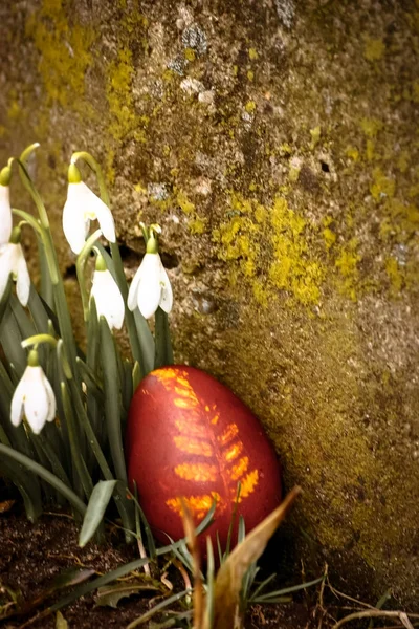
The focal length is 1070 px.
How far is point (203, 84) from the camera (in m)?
0.34
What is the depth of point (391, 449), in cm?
31.9
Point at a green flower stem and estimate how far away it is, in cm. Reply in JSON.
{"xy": [115, 256], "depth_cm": 33.8}
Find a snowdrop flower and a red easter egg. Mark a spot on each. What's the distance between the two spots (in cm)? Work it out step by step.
Snowdrop flower: pixel (84, 212), depth ≈ 31.1 cm
Red easter egg: pixel (197, 454), depth ≈ 32.0 cm
Gap across the image ≈ 7.9 cm
Depth gap = 32.0 − 31.1 = 0.9 cm
Straight-line distance = √(gap across the image² + depth gap²) = √(7.9² + 0.9²) = 8.0 cm
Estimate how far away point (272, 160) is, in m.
0.33
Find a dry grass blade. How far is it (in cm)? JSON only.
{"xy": [196, 566], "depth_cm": 27.2}
